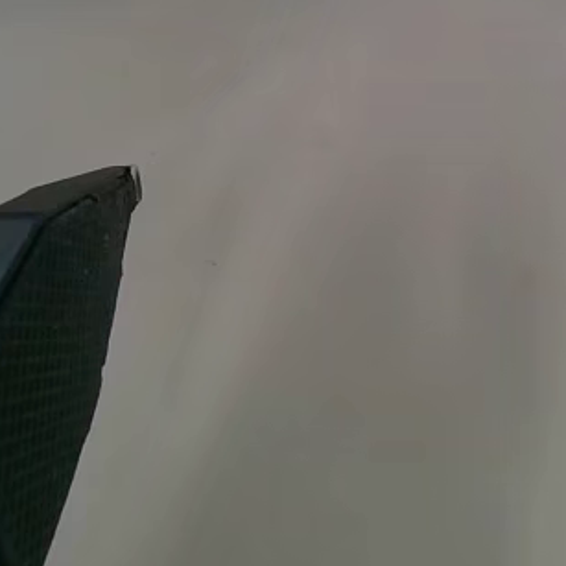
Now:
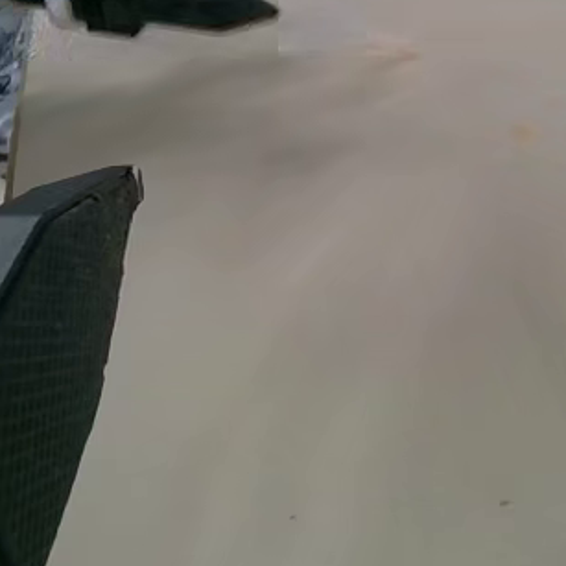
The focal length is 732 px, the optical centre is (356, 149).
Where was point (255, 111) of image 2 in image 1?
out of view
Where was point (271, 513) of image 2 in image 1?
hidden
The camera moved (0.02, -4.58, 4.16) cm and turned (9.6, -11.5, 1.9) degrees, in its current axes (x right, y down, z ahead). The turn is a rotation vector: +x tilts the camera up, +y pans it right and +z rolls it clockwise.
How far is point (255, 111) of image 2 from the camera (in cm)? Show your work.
In image 1: out of view, so can't triangulate
Estimated depth ≈ 37.9 cm
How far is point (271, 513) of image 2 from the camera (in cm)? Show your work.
In image 1: hidden, so can't triangulate
Estimated depth ≈ 19.0 cm
